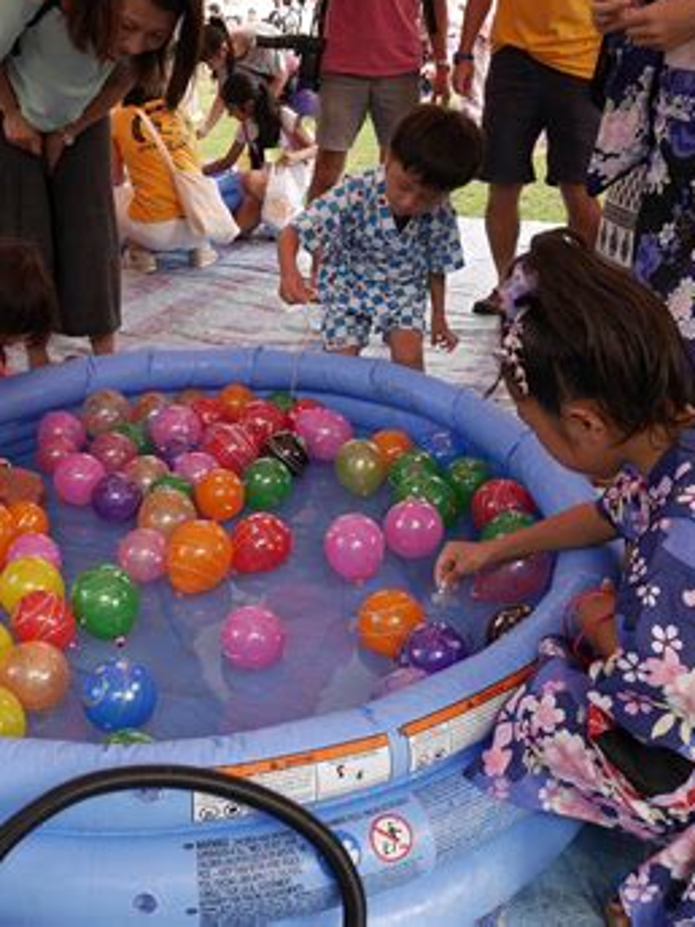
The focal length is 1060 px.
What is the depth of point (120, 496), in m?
2.54
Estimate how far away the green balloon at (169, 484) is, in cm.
255.7
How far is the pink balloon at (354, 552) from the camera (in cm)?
234.0
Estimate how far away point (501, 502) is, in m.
2.45
